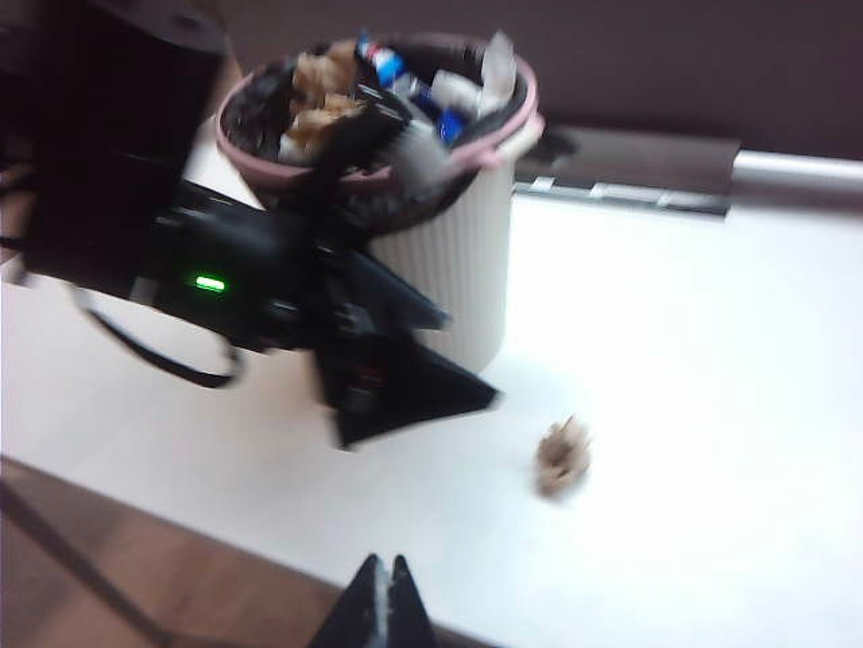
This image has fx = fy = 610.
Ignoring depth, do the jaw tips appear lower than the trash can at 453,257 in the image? Yes
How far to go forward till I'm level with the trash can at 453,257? 36.6 cm
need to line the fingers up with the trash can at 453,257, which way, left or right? Right
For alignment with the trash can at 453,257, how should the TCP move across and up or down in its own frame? 1.2 cm right; 12.2 cm down
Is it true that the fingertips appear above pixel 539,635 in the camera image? Yes
